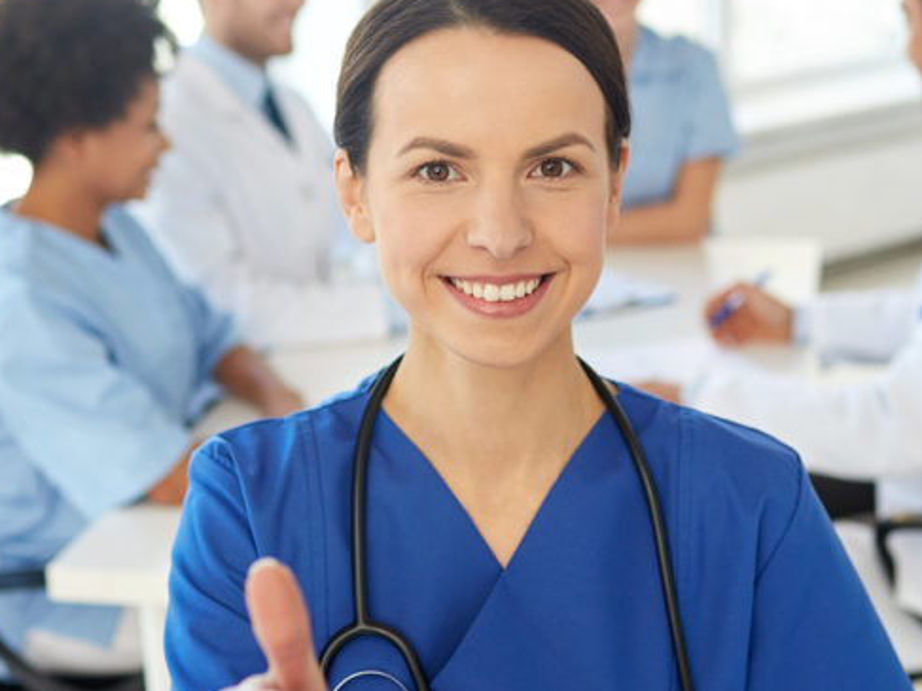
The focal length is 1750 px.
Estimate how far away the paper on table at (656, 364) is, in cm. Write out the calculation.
Edge pixels: (581, 353), (716, 352)
Actual span ≈ 18.7 cm
Span in the image = √((716 - 581)² + (353 - 352)²) = 135 px
Depth = focal length × actual span / span in the image = 1750 × 18.7 / 135 = 242.4 cm
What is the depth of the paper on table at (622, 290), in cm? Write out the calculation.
Edge pixels: (581, 311), (675, 297)
Actual span ≈ 14.9 cm
Span in the image = √((675 - 581)² + (311 - 297)²) = 95 px
Depth = focal length × actual span / span in the image = 1750 × 14.9 / 95 = 274.5 cm
